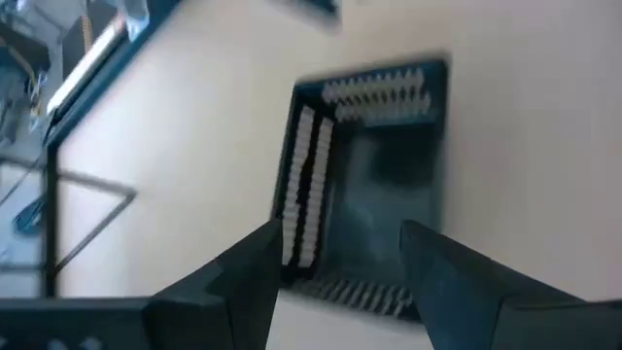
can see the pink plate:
N
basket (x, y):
(374, 175)
